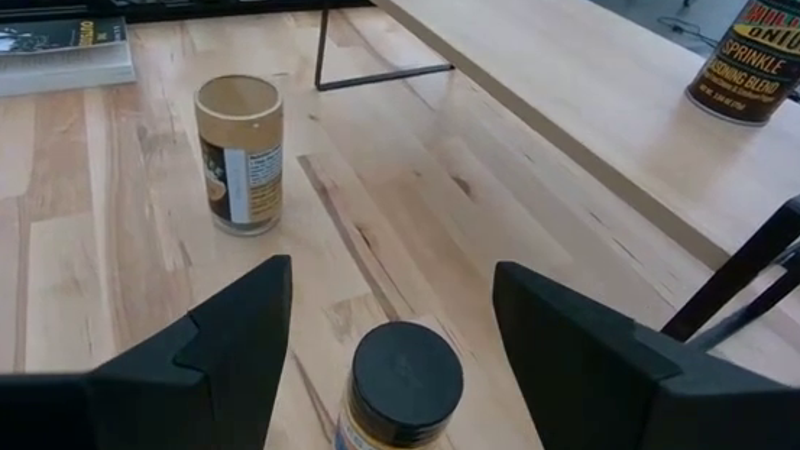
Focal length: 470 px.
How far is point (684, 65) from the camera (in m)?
0.343
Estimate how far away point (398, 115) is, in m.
0.524
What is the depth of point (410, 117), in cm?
52.1
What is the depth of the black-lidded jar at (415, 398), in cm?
17.8
